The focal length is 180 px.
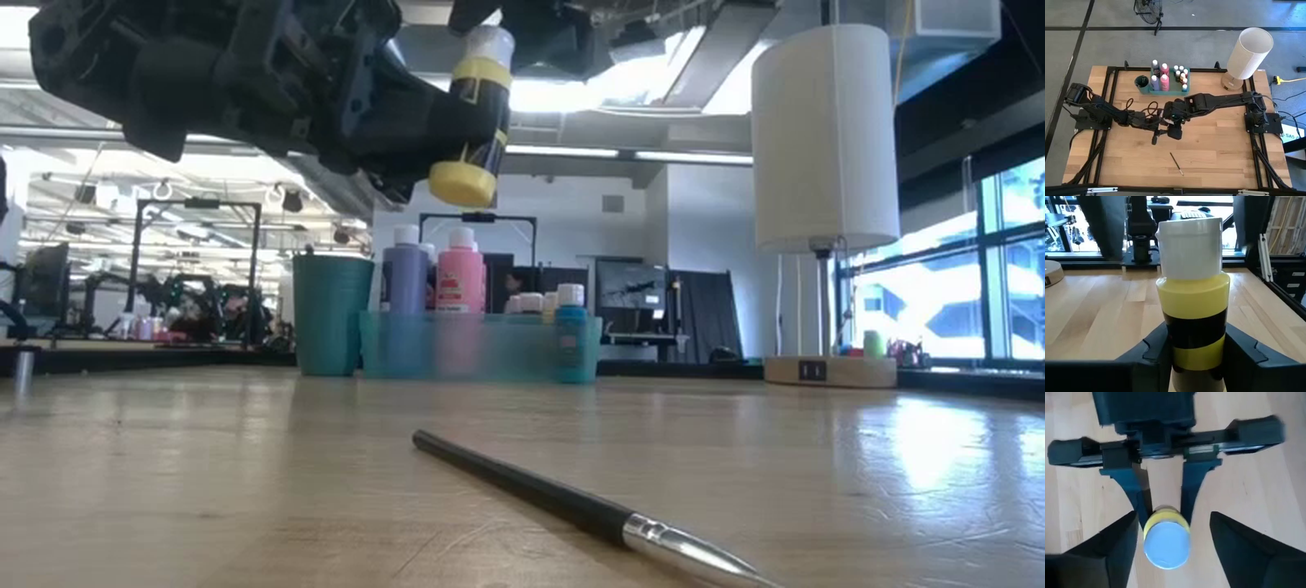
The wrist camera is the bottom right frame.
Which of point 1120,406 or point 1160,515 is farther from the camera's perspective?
point 1160,515

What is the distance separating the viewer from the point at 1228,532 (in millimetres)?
87

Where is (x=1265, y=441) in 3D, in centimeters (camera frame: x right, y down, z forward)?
(5.9, -3.2, 12.2)

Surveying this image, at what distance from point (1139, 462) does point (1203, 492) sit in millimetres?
176

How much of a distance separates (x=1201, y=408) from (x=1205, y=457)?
24.0 centimetres

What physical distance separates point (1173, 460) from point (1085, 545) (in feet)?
0.90

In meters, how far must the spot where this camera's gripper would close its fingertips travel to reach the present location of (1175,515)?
0.002

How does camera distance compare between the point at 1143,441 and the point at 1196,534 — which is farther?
the point at 1196,534

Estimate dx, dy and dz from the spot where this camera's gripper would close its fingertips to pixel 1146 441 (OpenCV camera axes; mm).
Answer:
(-21, -52, 15)

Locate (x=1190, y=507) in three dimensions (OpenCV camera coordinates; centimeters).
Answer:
(1.2, 1.4, 14.7)

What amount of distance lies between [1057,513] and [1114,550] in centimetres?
33.6

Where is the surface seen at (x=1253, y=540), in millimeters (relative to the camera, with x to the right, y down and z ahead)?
(31, 20, 73)

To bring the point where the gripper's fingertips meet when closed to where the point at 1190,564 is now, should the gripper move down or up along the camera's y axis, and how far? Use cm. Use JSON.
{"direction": "down", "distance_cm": 10.6}

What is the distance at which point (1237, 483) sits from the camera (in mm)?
311

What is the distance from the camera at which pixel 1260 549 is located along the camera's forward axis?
0.07 meters

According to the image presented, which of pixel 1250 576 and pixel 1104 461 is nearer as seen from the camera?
pixel 1250 576

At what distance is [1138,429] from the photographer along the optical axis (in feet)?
0.40

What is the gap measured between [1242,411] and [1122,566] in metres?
0.34

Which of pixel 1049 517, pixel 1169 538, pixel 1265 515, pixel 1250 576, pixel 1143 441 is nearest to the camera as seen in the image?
pixel 1250 576

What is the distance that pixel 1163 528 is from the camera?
0.320 ft

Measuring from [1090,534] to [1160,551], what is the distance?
269mm

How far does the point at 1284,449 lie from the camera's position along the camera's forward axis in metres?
0.31

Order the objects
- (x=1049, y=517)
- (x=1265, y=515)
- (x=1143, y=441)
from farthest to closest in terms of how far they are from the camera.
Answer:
(x=1049, y=517), (x=1265, y=515), (x=1143, y=441)

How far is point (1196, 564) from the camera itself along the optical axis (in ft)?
0.97

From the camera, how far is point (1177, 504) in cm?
31.3

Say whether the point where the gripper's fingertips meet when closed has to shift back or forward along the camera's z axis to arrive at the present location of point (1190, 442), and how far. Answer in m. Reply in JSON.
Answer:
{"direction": "forward", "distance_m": 0.030}

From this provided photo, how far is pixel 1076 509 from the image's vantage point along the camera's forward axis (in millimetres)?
323
